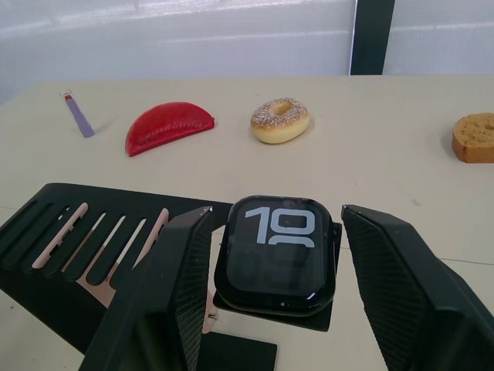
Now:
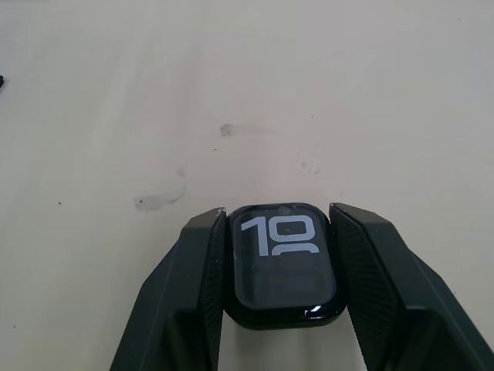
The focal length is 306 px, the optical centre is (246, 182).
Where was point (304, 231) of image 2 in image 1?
moved
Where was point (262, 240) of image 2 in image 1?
moved
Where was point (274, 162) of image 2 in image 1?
out of view
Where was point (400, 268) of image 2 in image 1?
on the gripper
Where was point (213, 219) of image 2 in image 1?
on the gripper
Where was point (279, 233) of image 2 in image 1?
moved
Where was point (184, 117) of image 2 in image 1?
out of view
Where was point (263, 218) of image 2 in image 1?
moved
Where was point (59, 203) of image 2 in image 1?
out of view
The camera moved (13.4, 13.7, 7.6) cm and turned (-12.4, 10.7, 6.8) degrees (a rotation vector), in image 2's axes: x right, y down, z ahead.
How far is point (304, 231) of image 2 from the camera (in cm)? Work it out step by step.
In image 1: it moved, so can't triangulate
Depth by eye ≈ 9.1 cm
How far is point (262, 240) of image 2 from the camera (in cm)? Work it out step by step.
In image 1: it moved, so can't triangulate
Depth by eye ≈ 8.9 cm
